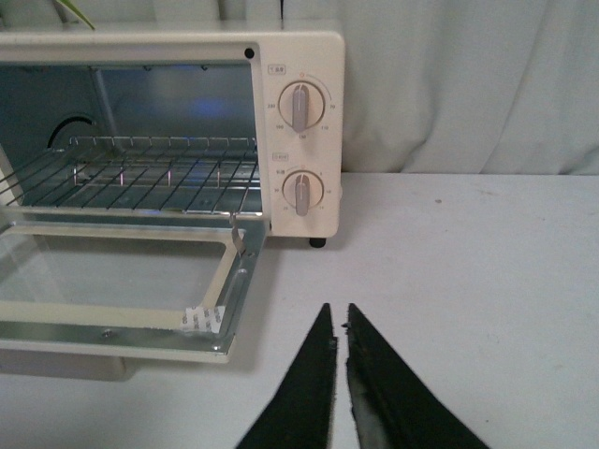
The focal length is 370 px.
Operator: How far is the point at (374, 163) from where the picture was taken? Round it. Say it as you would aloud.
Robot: Twenty-two inches
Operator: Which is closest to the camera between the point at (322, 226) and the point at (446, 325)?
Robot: The point at (446, 325)
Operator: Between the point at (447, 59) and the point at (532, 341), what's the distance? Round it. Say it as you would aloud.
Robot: Thirteen inches
